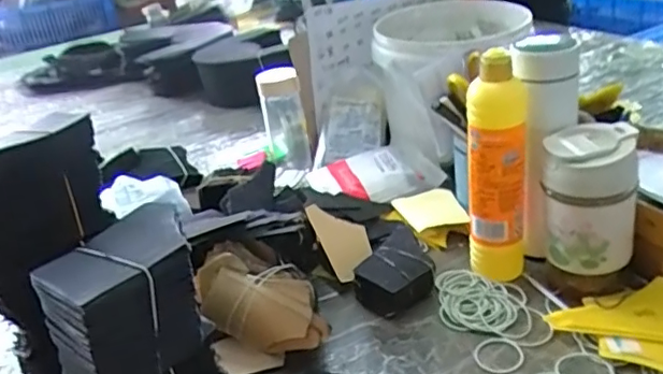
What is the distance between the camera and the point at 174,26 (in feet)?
4.600

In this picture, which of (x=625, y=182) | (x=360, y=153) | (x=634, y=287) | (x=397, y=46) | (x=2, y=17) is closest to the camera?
(x=625, y=182)

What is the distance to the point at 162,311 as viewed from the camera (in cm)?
40.4

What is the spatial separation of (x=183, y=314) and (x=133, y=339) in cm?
3.8

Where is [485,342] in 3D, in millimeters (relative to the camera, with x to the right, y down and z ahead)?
(139, 140, 549)

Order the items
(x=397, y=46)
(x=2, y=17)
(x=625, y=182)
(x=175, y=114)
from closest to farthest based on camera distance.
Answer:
(x=625, y=182), (x=397, y=46), (x=175, y=114), (x=2, y=17)

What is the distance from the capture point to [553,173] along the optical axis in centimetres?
52.5

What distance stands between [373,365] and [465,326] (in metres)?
0.097

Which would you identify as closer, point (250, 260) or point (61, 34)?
point (250, 260)

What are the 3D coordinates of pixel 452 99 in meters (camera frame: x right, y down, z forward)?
(0.138, -0.100, 0.686)

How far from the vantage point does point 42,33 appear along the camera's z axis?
2.170 m

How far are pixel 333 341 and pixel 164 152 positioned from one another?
0.415 meters

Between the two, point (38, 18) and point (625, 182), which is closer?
point (625, 182)

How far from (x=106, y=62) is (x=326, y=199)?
891 millimetres

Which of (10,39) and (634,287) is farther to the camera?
(10,39)

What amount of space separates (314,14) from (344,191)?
25.9cm

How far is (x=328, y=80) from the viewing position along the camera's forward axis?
0.869 metres

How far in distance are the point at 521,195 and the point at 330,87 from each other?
373mm

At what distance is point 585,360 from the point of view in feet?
1.675

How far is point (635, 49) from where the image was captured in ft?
3.659

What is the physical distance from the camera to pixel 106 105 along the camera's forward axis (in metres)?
1.295

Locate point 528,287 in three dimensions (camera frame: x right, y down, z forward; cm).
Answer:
(19.8, 10.1, 60.8)

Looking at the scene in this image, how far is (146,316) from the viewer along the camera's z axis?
1.301 feet
